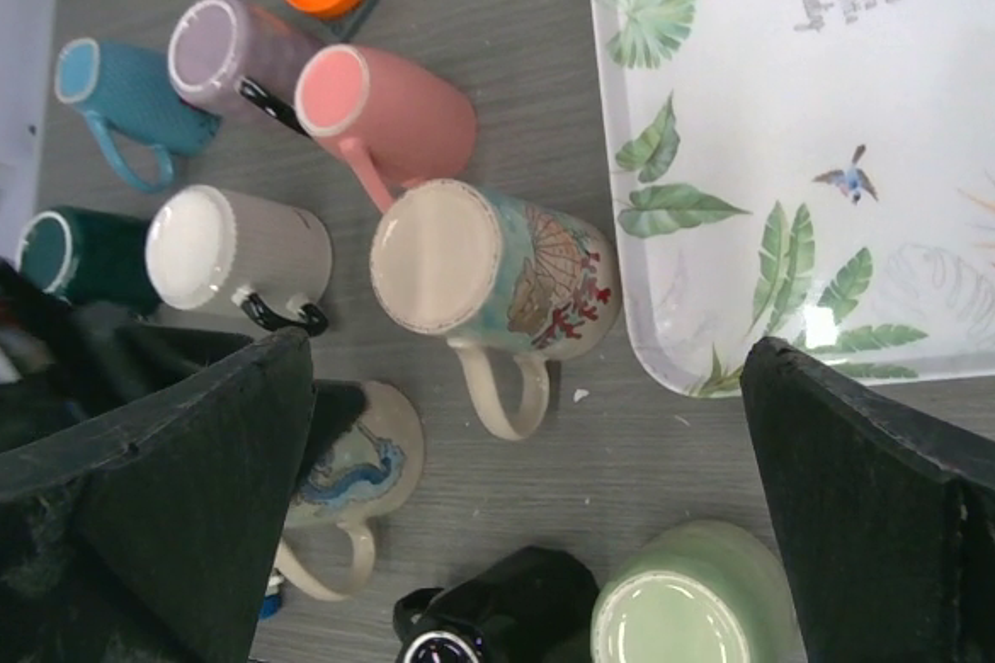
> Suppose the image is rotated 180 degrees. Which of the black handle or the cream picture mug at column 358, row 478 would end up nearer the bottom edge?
the black handle
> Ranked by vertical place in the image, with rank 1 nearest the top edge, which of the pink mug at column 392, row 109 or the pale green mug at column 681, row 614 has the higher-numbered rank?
the pale green mug
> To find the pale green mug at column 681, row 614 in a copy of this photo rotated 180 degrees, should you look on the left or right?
left
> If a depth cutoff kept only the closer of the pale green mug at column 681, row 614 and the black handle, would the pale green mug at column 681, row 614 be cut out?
no
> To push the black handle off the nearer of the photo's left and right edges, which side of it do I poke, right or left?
right
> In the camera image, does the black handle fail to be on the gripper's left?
no
